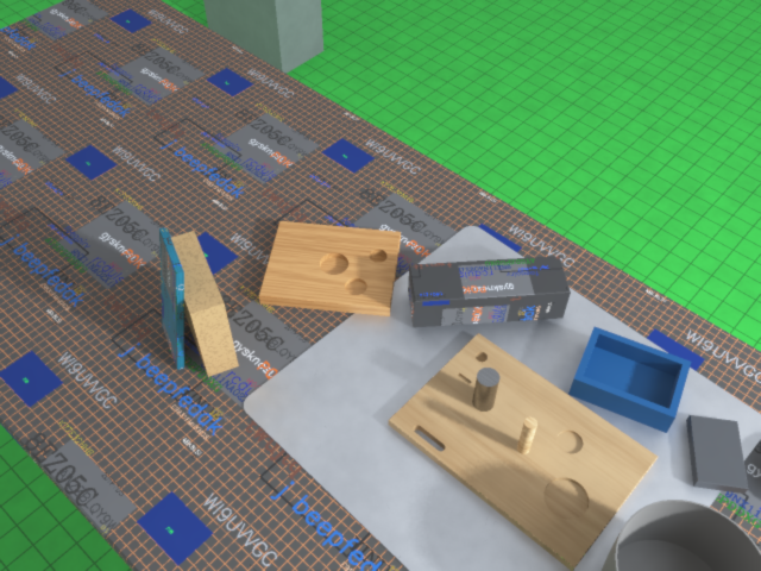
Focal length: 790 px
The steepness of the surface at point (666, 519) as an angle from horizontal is 89°.
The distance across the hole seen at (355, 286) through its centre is 2.4 cm.
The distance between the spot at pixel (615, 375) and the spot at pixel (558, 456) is 11.4 cm.
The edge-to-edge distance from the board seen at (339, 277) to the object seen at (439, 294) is 1.6 cm.
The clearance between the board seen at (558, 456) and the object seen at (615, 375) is 0.6 cm.
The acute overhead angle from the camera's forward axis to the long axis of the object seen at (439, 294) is 85°.
